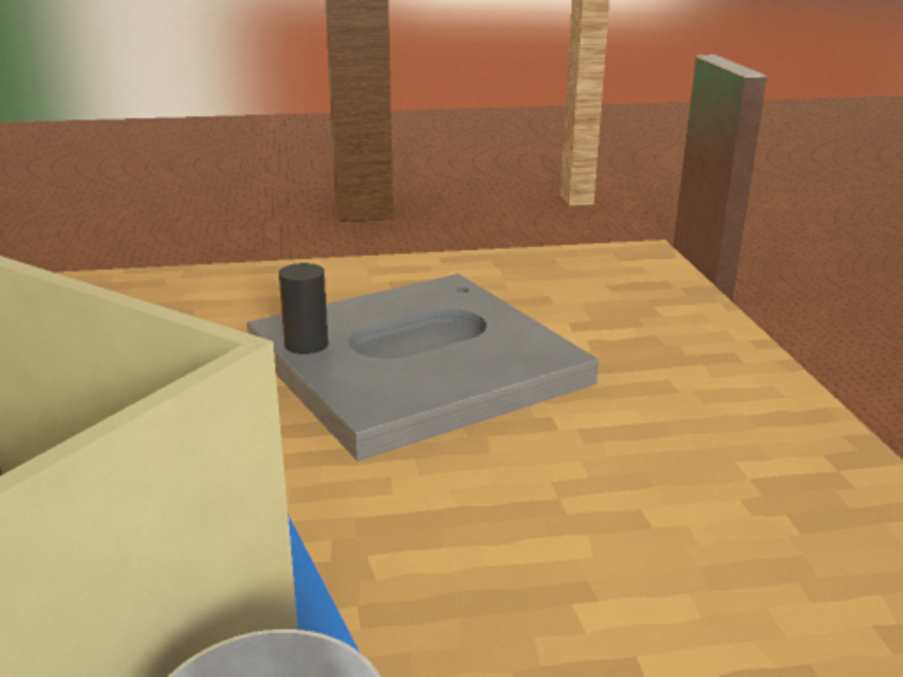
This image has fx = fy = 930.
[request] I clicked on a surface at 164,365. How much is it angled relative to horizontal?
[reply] About 90 degrees.
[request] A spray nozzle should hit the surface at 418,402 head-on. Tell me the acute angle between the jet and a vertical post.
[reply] About 1 degree.
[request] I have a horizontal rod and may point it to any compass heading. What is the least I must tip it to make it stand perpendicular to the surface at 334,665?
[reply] About 1 degree.
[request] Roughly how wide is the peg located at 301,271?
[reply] About 0.029 meters.
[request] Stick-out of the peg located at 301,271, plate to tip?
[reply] About 0.051 meters.
